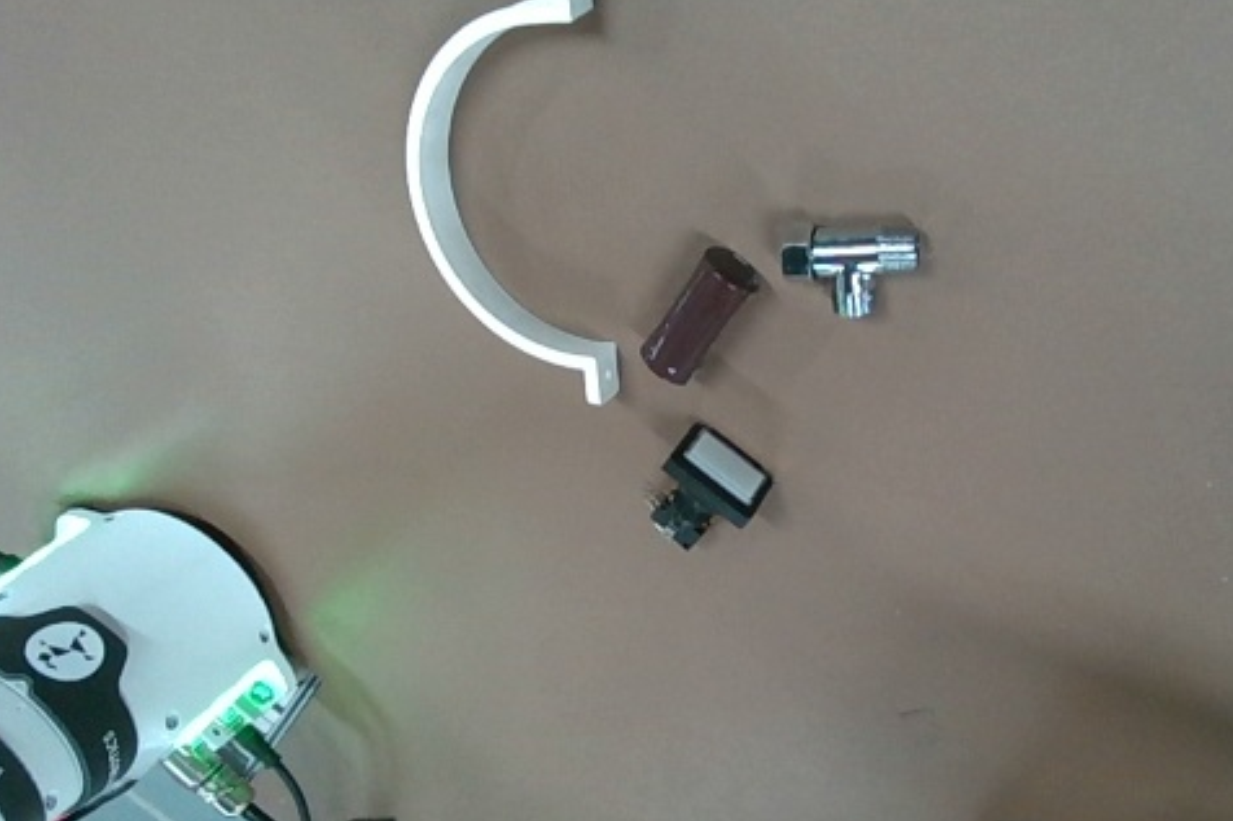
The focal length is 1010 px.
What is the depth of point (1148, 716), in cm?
51.9
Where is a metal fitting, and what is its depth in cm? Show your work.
Location: (845, 257)
Opposite edges: (850, 226), (850, 317)
Size in the image = 317 - 226 = 91 px
Real size ≈ 3.8 cm
Distance = focal length * real size / size in the image = 1010 * 3.8 / 91 = 42.2 cm
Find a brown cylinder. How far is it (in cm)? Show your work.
Location: (718, 283)
Opposite edges: (654, 372), (740, 258)
Size in the image = sqrt((740 - 654)^2 + (372 - 258)^2) = 143 px
Real size ≈ 6.6 cm
Distance = focal length * real size / size in the image = 1010 * 6.6 / 143 = 46.6 cm
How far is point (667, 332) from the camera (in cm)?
46.1
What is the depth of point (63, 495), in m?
0.672
